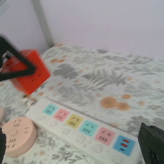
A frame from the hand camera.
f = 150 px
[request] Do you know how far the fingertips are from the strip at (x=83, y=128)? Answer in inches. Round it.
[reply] 10
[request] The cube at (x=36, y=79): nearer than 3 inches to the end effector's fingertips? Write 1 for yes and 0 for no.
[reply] 0
